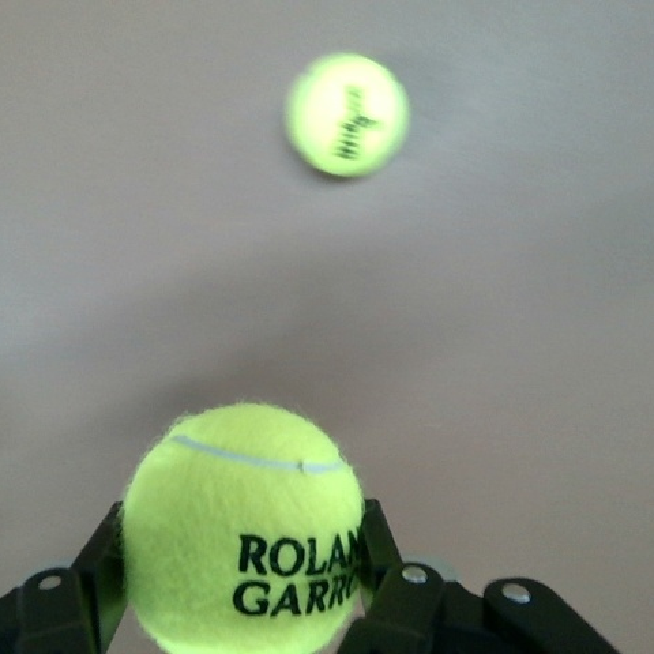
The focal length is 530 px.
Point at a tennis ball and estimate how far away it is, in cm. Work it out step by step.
Pixel: (243, 504)
Edges: (121, 528), (359, 528)
Span in the image = 359 - 121 = 238 px
Real span: about 6.0 cm
Depth = focal length * real span / span in the image = 530 * 6.0 / 238 = 13.4 cm
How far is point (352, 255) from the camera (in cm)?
37.9
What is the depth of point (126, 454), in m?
0.433
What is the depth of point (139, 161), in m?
0.377
